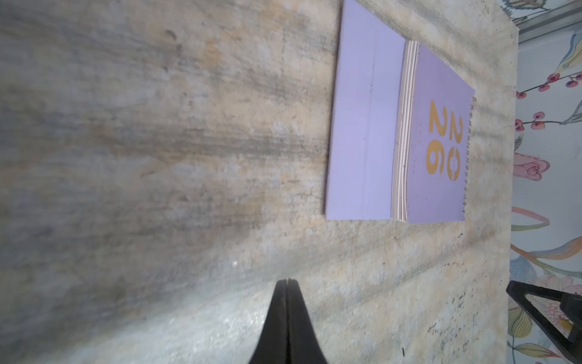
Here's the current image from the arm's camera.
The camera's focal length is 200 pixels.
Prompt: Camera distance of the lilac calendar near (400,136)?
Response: 0.187 metres.

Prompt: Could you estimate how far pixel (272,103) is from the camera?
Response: 0.125 metres.

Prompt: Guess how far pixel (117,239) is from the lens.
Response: 0.089 metres.

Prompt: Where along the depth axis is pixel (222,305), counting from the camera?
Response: 0.113 metres.

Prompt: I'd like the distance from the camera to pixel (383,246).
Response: 0.188 metres.

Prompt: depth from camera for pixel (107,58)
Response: 0.086 metres.

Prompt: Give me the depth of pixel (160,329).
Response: 0.098 metres.

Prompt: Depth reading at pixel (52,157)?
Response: 0.078 metres.

